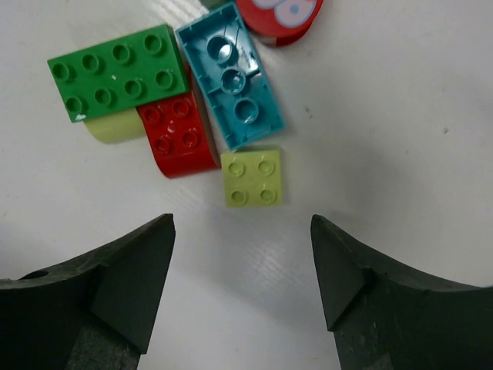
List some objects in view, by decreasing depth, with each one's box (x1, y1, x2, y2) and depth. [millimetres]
- green toy block: [221, 150, 282, 207], 165 mm
- red toy block: [137, 73, 220, 178], 159 mm
- blue toy block: [177, 2, 285, 150], 147 mm
- green toy block: [48, 25, 189, 122], 142 mm
- red toy block: [236, 0, 324, 46], 130 mm

